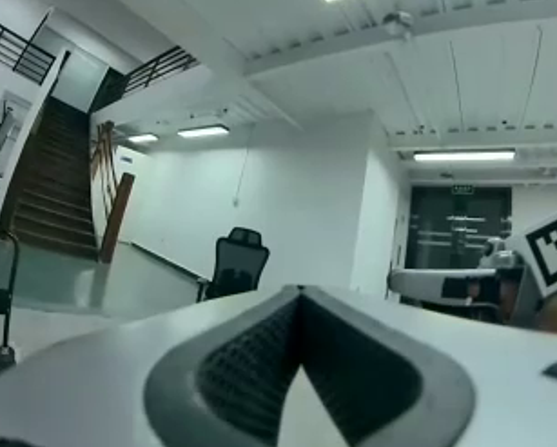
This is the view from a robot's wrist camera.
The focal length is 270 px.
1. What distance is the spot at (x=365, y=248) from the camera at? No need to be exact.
about 3.1 meters
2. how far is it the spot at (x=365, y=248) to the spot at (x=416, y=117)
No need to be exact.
about 1.7 meters
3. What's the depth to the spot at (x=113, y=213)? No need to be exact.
about 3.6 meters
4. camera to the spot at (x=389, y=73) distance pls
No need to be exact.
about 2.2 meters
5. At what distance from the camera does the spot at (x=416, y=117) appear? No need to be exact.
about 2.9 meters
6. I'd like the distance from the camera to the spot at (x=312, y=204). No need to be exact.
about 3.3 meters
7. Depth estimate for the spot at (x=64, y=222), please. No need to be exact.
about 3.5 meters
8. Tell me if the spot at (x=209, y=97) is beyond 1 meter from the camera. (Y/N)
Y
